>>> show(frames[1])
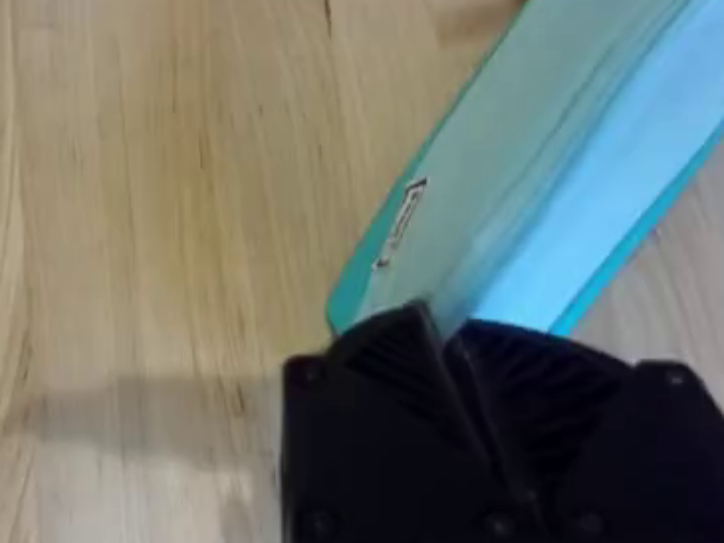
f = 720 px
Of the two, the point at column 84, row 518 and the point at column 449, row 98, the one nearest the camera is the point at column 84, row 518.
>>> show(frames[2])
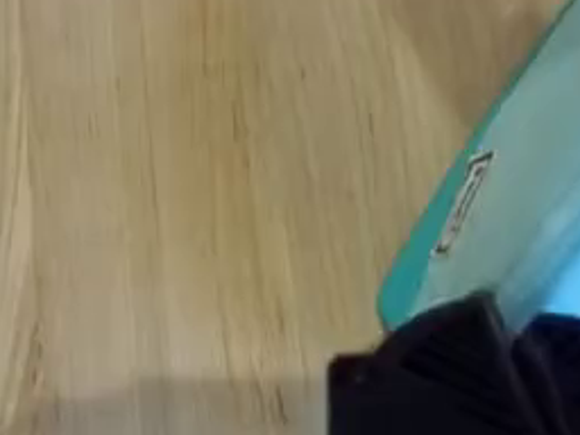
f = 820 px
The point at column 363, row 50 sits 311 millimetres from the camera.
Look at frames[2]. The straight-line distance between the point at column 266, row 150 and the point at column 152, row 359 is 85 millimetres.
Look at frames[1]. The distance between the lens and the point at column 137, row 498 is 265 millimetres.
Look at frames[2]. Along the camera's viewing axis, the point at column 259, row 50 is 314 millimetres out.
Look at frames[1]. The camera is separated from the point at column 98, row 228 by 287 millimetres.
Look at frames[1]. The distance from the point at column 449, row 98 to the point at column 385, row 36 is 39 millimetres.
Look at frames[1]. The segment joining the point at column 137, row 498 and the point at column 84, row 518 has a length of 22 millimetres.
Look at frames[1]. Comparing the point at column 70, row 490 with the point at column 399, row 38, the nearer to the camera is the point at column 70, row 490.
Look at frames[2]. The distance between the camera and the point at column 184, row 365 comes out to 283 millimetres.
